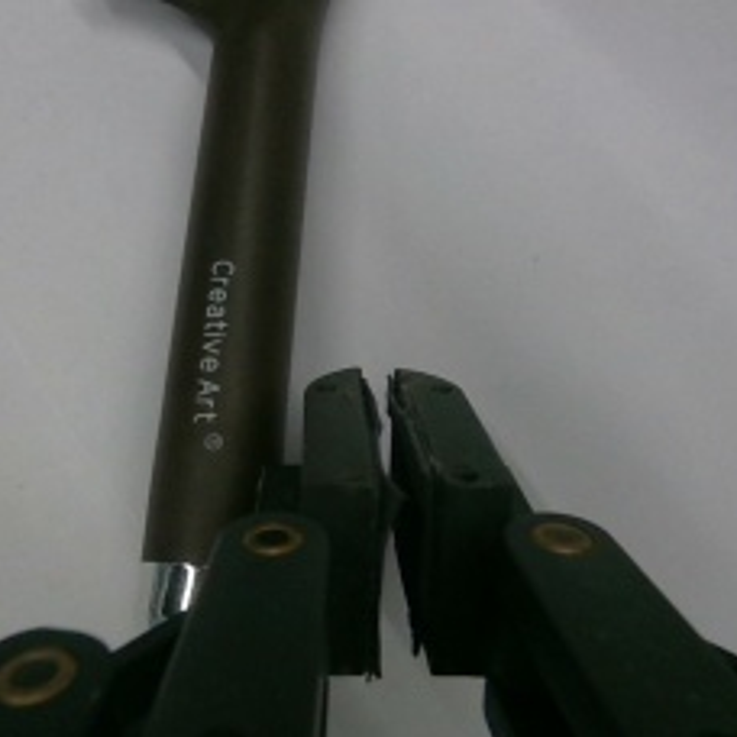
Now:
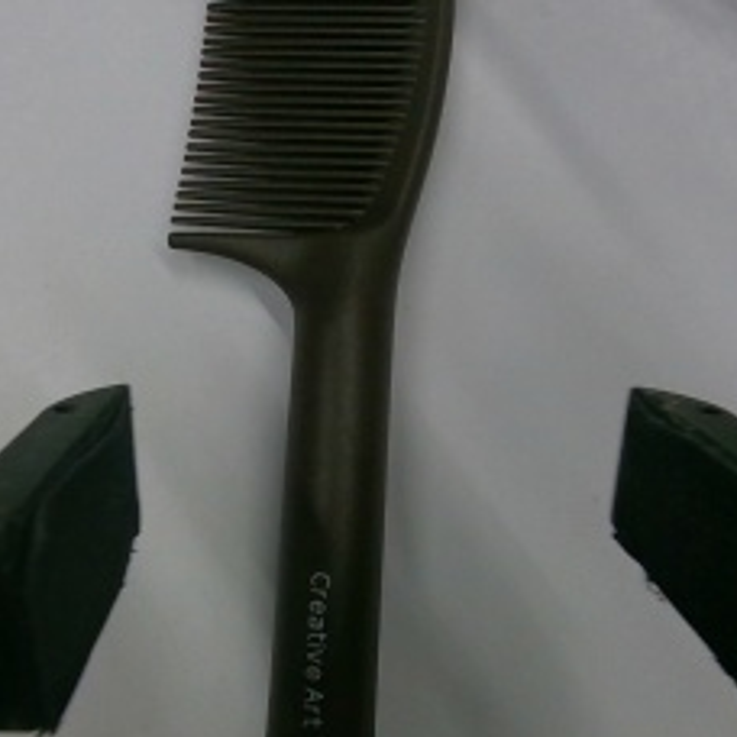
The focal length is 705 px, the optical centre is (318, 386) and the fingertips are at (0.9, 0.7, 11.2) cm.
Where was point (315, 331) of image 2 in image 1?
[231, 56]
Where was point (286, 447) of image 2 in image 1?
[194, 167]
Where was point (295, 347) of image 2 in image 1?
[210, 81]
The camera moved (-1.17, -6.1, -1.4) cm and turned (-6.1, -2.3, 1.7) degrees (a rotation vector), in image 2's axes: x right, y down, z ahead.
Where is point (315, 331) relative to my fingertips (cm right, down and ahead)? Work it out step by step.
In image 1: (231, 56)
Lens distortion: small
Without the rotation = (231, 56) rotated by (6.1, 2.3, -1.7) degrees = (244, -36)
Shift in y = -36 - 331 = -367 px
Pixels from centre = -36 - 386 = -422 px
Depth = (focal length · move down - pixels from centre · move ahead) / shift = (705 · (-6.1) - (-422) · (-1.4)) / (-367) = (-4300.5 - 590.8) / (-367) = -4891.3 / (-367) = 13.3 cm
Right of the camera = (x - centre x) · depth / focal length = (315 - 318) · 13.3 / 705 = -0.1 cm
Down from the camera = (y - centre y) · depth / focal length = (331 - 386) · 13.3 / 705 = -1.0 cm
Offset = (right, down, depth) - fingertips = (-0.1, -1.0, 13.3) - (0.9, 0.7, 11.2) = (-1.0, -1.7, 2.1) cm
Between the fingers? no
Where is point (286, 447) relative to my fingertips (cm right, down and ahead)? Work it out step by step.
In image 1: (194, 167)
Lens distortion: small
Without the rotation = (194, 167) rotated by (6.1, 2.3, -1.7) degrees = (211, 87)
Shift in y = 87 - 447 = -360 px
Pixels from centre = 87 - 386 = -299 px
Depth = (focal length · move down - pixels from centre · move ahead) / shift = (705 · (-6.1) - (-299) · (-1.4)) / (-360) = (-4300.5 - 418.6) / (-360) = -4719.1 / (-360) = 13.1 cm
Right of the camera = (x - centre x) · depth / focal length = (286 - 318) · 13.1 / 705 = -0.6 cm
Down from the camera = (y - centre y) · depth / focal length = (447 - 386) · 13.1 / 705 = 1.1 cm
Offset = (right, down, depth) - fingertips = (-0.6, 1.1, 13.1) - (0.9, 0.7, 11.2) = (-1.5, 0.4, 1.9) cm
Between the fingers? no
